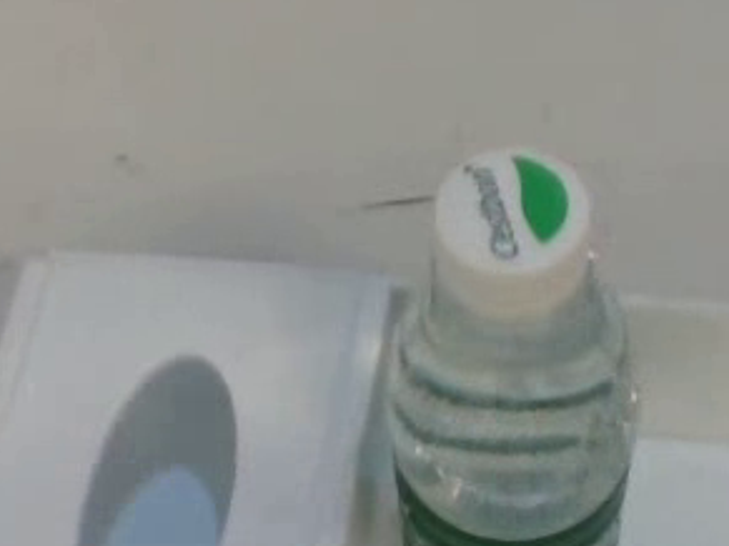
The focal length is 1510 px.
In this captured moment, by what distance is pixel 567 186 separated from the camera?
30.6 centimetres

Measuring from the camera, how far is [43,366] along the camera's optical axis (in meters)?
0.43

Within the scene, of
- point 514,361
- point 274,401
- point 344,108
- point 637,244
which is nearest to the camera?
point 514,361

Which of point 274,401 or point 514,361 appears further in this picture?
point 274,401

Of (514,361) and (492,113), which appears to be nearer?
(514,361)

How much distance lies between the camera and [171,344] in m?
0.43

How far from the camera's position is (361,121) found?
566mm

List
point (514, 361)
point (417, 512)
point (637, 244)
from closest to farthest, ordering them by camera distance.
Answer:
point (514, 361)
point (417, 512)
point (637, 244)

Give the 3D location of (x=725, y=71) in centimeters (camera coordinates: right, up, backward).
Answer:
(13.2, 7.4, -55.9)

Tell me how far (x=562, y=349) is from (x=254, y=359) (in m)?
0.12

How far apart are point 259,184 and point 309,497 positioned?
0.614 feet

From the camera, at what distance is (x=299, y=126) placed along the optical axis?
0.57 m

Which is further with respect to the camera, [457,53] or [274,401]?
[457,53]

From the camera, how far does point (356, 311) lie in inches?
16.67

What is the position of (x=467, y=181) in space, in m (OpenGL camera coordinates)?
(0.021, 0.019, -0.309)

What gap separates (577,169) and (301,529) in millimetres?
207

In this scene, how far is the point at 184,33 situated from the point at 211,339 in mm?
210

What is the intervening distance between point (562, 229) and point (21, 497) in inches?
7.12

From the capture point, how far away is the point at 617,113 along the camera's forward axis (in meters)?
0.55

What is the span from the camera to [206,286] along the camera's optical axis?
435 mm

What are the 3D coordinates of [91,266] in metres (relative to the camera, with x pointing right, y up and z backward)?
(-0.080, 0.002, -0.443)

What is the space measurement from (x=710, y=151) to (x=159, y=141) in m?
0.20

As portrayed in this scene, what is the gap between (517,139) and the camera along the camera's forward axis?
55.3cm
